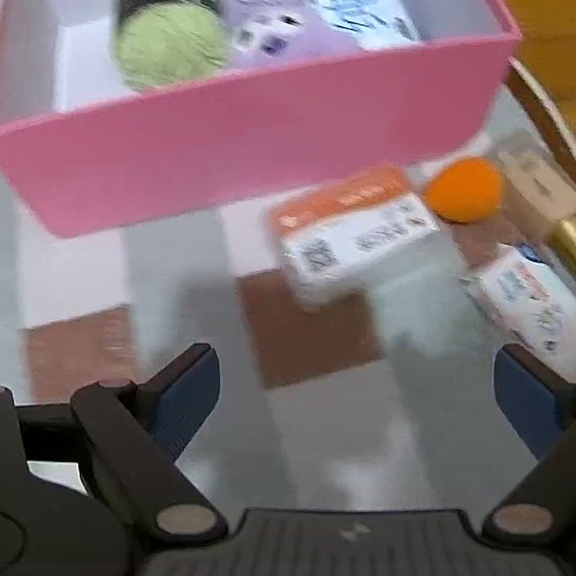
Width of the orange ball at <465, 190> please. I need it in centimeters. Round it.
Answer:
~5 centimeters.
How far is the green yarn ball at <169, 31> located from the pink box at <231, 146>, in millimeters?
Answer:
~99 millimeters.
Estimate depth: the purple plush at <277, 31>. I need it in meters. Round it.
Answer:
~0.36 meters.
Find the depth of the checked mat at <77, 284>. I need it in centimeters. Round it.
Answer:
~31 centimeters.
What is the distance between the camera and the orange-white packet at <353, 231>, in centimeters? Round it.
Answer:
~31 centimeters.
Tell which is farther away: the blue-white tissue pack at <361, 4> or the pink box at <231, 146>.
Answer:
The blue-white tissue pack.
